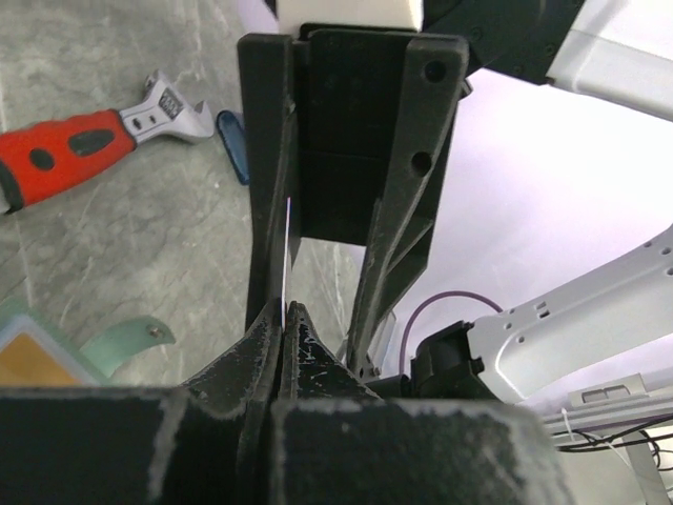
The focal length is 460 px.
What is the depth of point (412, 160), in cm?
17.0
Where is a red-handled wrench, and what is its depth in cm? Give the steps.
Pixel: (38, 160)
Edges: (53, 120), (77, 185)
Span in pixels = √((77 - 53)² + (185 - 120)²) = 69 px
Actual span ≈ 3.7 cm
Depth = focal length × actual span / span in pixels = 460 × 3.7 / 69 = 24.7 cm
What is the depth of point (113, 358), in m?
0.236
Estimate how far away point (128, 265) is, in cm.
27.5
